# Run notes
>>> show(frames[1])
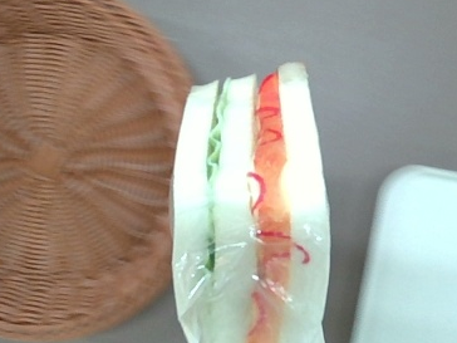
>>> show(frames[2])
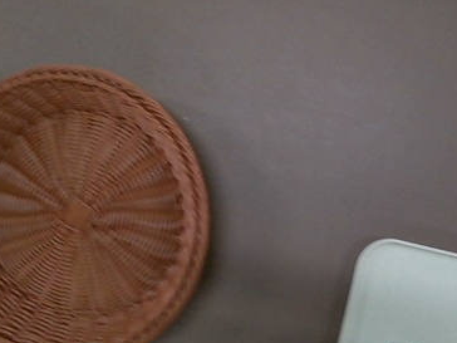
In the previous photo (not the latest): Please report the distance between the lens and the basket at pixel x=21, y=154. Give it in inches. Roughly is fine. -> 18
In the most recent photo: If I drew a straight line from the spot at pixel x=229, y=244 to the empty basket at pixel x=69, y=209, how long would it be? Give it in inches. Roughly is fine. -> 7
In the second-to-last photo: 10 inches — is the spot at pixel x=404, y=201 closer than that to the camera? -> no
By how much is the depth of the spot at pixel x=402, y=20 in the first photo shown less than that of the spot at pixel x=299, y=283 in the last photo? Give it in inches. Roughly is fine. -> 3
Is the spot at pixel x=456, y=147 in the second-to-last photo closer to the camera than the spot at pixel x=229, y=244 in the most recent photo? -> yes
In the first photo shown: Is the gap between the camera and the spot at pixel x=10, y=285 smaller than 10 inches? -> no
